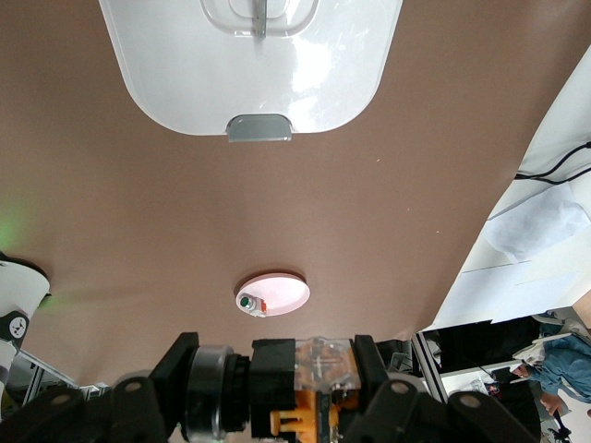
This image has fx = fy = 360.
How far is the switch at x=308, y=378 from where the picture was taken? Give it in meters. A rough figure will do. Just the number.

0.13

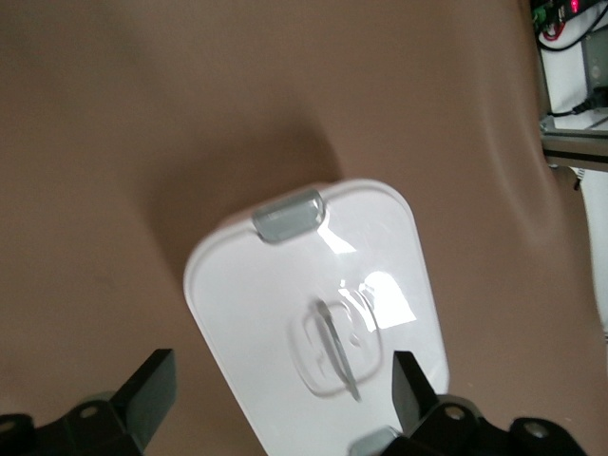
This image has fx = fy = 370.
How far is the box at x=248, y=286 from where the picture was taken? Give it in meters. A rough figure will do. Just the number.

0.35

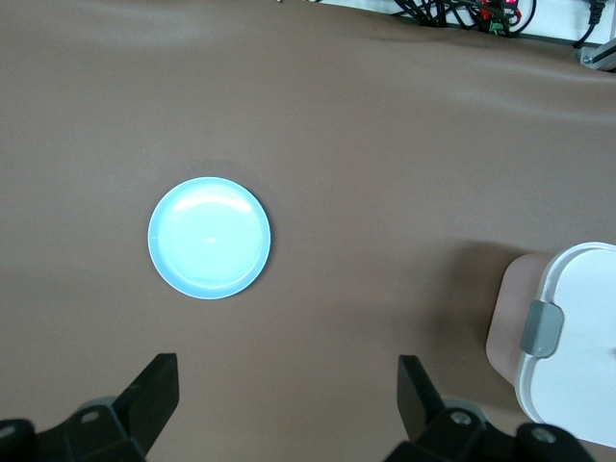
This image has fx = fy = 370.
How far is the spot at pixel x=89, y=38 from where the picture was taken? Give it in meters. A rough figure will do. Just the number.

0.57

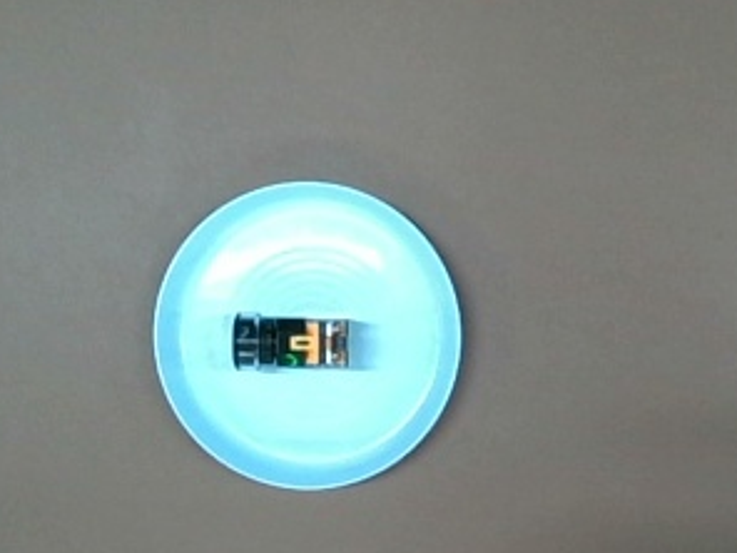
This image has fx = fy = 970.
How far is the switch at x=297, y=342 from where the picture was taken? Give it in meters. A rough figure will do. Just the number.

0.58

